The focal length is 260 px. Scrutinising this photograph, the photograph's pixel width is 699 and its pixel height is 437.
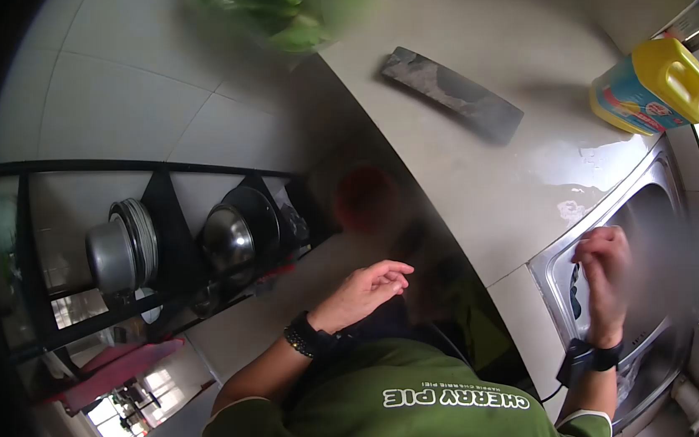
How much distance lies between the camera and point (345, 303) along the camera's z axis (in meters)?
0.302

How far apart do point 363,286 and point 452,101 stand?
273 millimetres

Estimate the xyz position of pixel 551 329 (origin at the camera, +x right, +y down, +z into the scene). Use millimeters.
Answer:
(325, 185, 296)

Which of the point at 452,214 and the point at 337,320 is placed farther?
the point at 452,214

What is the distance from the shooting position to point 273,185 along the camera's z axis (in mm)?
1207

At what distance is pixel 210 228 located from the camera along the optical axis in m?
0.914

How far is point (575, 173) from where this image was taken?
0.262 meters

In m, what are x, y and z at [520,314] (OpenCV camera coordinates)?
(0.262, 0.152, 0.315)

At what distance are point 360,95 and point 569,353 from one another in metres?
0.446

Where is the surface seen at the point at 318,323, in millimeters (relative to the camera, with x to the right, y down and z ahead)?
(-40, 129, 297)

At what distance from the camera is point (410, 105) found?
13.37 inches

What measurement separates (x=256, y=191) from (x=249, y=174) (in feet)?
0.281

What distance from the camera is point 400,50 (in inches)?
12.14

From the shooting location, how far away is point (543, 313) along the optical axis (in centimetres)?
30.2

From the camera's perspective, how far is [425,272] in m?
1.061

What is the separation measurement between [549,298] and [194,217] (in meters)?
1.276

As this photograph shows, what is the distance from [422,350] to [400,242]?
80.4 centimetres

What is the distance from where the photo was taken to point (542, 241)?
0.295 m

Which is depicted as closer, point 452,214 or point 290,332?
point 290,332

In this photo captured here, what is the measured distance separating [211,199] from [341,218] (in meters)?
0.589
